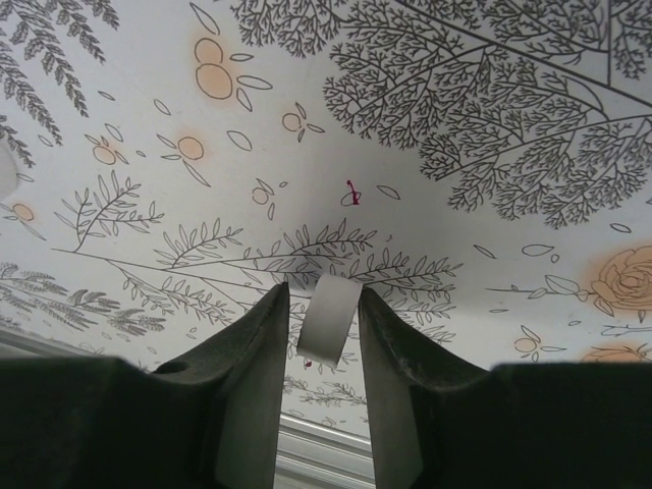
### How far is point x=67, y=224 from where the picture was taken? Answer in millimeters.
161

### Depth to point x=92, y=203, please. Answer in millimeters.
151

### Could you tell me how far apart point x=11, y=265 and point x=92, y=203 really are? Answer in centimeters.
7.2

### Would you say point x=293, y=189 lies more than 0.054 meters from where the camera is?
yes

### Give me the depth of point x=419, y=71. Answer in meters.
0.101

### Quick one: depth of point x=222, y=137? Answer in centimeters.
12.3

